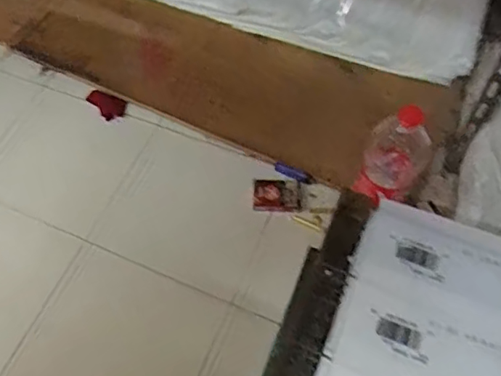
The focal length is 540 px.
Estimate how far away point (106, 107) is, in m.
1.172
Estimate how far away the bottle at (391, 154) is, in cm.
81.1
